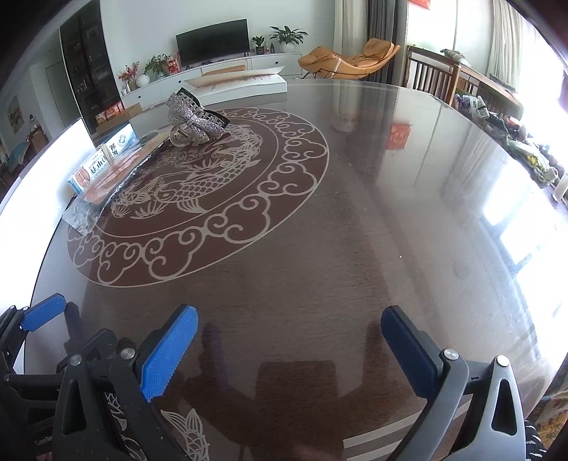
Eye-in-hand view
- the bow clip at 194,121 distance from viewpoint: 221 millimeters.
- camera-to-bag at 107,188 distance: 201 millimeters.
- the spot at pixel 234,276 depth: 145 millimeters.
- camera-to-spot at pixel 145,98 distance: 1916 millimeters.
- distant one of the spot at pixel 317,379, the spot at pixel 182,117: The spot at pixel 182,117.
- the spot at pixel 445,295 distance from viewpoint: 127 millimeters.
